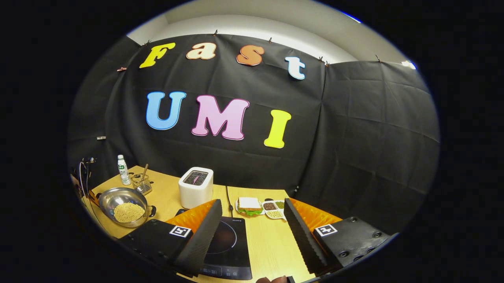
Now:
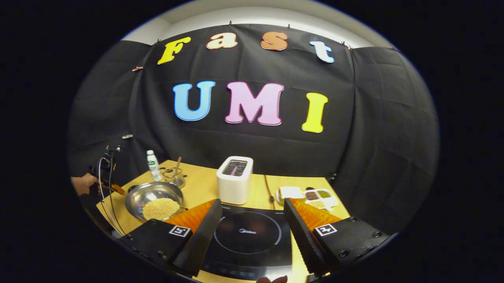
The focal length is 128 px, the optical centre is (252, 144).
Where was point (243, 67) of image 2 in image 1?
[214, 80]
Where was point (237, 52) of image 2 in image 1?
[212, 64]
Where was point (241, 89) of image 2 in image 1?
[209, 103]
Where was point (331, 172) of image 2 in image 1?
[294, 185]
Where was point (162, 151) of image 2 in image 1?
[132, 157]
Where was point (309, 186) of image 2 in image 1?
[268, 197]
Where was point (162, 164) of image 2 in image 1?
[131, 169]
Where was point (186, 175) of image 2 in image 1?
[152, 181]
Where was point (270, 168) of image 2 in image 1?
[232, 180]
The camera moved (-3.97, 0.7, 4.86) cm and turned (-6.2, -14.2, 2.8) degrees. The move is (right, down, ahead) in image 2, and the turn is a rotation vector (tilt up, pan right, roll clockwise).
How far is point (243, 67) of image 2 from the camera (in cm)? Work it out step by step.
Same point in image 1: (214, 80)
Lens distortion: too large to triangulate
Depth ≈ 74.9 cm
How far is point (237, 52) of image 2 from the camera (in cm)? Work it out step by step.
Same point in image 1: (212, 64)
Lens distortion: too large to triangulate
Depth ≈ 70.5 cm
